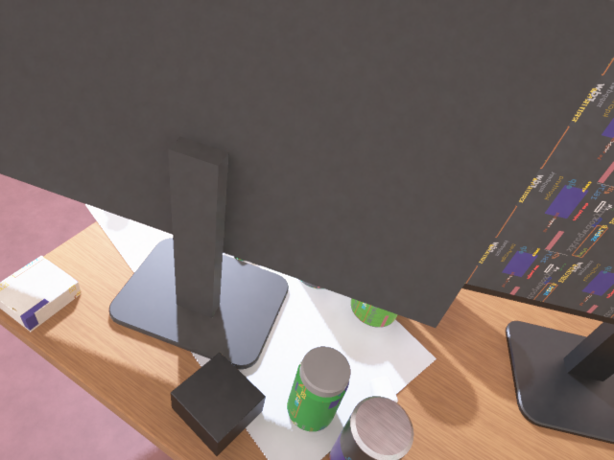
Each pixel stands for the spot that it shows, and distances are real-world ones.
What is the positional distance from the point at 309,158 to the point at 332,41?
0.386 feet

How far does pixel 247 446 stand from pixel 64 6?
503 millimetres

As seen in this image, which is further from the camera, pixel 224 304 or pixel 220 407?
pixel 224 304

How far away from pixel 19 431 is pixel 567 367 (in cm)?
131.1

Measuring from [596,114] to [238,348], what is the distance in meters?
0.485

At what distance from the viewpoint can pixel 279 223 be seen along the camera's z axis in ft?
1.749

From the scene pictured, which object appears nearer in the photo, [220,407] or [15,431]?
[220,407]

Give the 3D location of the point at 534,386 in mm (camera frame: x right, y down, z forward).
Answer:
(324, 223, 668)

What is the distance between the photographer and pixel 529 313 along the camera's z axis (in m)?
0.776

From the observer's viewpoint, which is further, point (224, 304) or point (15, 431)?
point (15, 431)

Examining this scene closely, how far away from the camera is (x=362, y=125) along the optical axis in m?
0.420

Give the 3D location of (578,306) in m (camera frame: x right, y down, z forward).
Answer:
(0.334, 0.094, 0.578)

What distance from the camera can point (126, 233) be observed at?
0.751 meters

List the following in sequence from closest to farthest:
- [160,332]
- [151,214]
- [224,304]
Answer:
[151,214] → [160,332] → [224,304]

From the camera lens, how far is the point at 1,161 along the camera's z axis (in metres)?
0.611

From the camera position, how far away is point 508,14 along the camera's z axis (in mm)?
330

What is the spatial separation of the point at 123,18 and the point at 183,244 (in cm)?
25.5

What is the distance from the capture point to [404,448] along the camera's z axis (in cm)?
46.0

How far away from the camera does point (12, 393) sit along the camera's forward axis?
1.305 metres

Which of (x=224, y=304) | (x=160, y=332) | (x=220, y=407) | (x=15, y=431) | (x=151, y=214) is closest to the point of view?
(x=220, y=407)

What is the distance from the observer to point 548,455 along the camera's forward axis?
610 millimetres

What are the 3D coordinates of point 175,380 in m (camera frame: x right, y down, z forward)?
(-0.168, 0.192, 0.597)

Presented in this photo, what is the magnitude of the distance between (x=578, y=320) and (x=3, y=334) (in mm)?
1519
